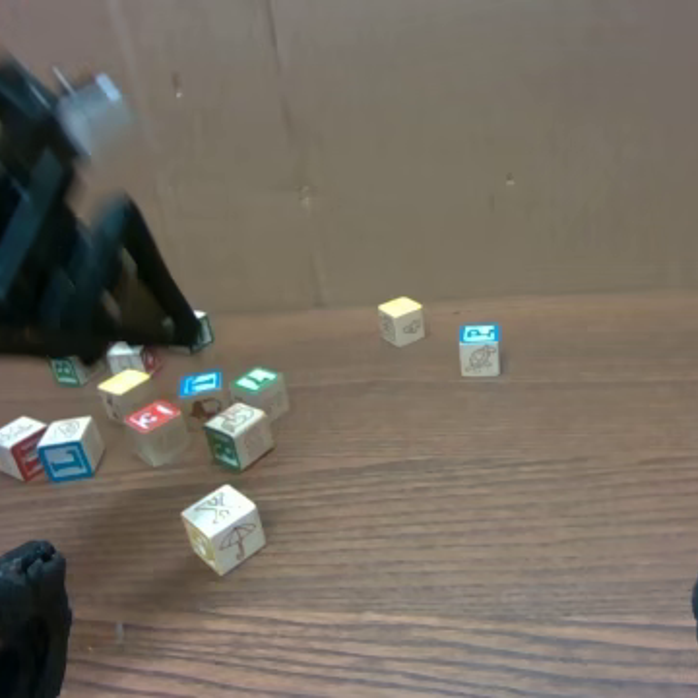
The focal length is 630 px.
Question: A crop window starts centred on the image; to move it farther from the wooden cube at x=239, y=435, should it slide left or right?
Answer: right

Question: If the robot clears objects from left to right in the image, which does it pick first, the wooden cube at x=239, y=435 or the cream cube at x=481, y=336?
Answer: the wooden cube

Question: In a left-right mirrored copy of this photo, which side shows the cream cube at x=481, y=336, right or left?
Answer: left

